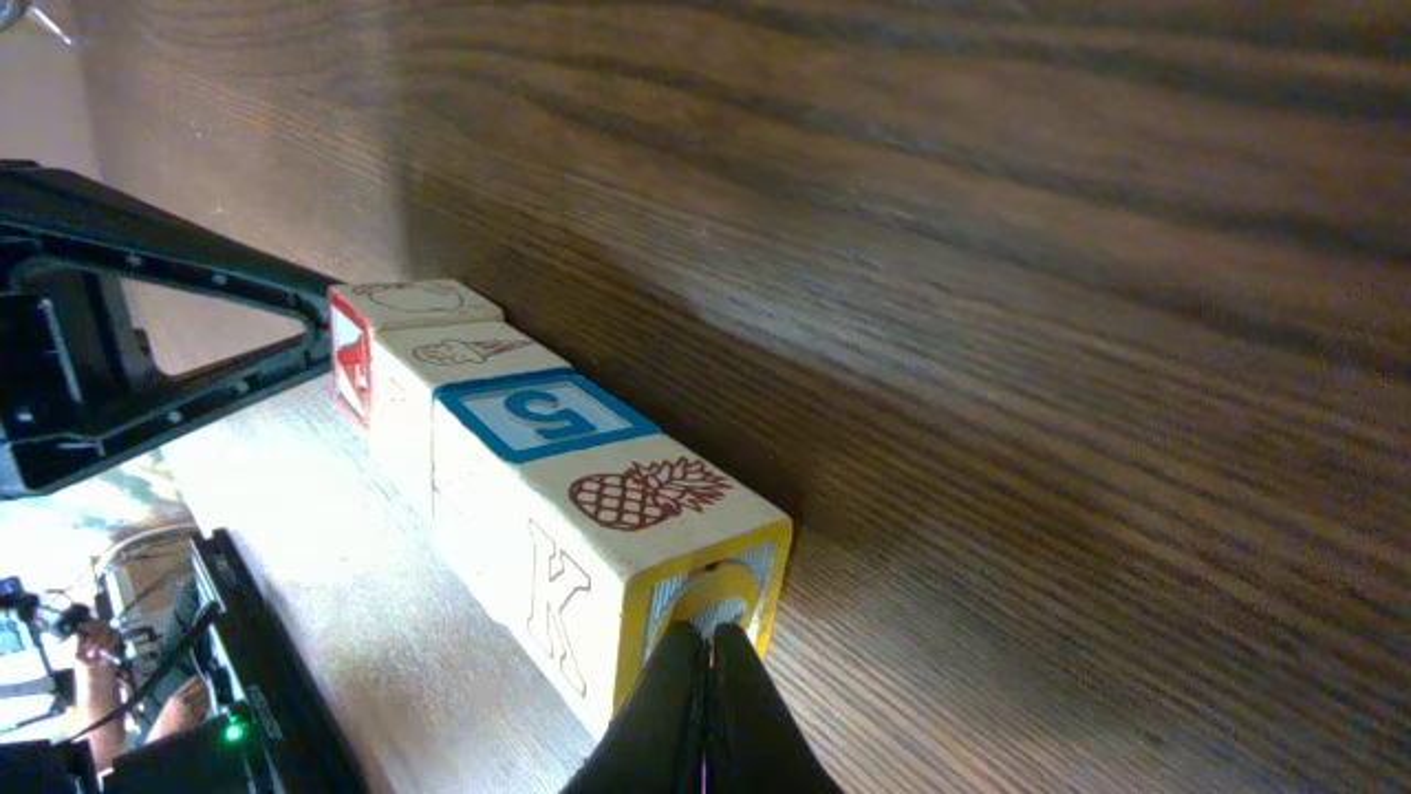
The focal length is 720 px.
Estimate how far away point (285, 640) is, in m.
0.414
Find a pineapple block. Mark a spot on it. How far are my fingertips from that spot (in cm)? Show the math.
Where the fingertips would meet: at (697, 657), depth ≈ 9.5 cm
Pineapple block: at (605, 539), depth ≈ 9.4 cm
Ahead = object depth - fingertip depth = 9.4 - 9.5 = -0.1 cm
Right of the fingertips ≈ -1.2 cm
Down from the fingertips ≈ -1.6 cm
Distance = √(ahead² + right² + down²) = √((-0.1)² + (-1.2)² + (-1.6)²) = 2.0 cm
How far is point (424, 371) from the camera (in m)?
0.130
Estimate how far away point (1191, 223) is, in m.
0.068
